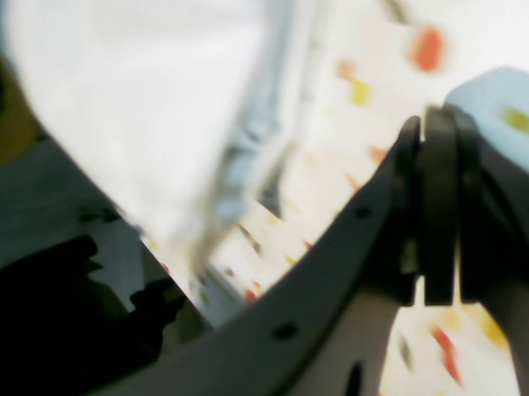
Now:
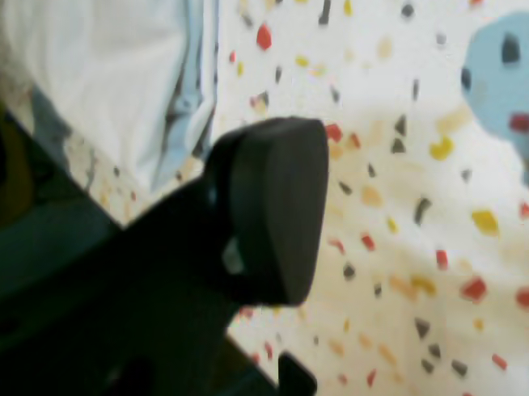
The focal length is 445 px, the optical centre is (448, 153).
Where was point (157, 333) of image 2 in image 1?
on the gripper
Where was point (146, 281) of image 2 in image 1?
on the gripper
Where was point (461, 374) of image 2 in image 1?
out of view
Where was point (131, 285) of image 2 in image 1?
on the gripper
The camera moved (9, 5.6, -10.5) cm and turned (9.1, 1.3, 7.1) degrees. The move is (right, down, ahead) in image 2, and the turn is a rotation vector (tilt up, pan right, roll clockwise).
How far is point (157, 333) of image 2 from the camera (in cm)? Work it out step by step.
In image 1: it moves with the camera, so can't triangulate
Depth by eye ≈ 6.4 cm
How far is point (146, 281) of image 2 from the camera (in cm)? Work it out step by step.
In image 1: it moves with the camera, so can't triangulate
Depth by eye ≈ 6.2 cm
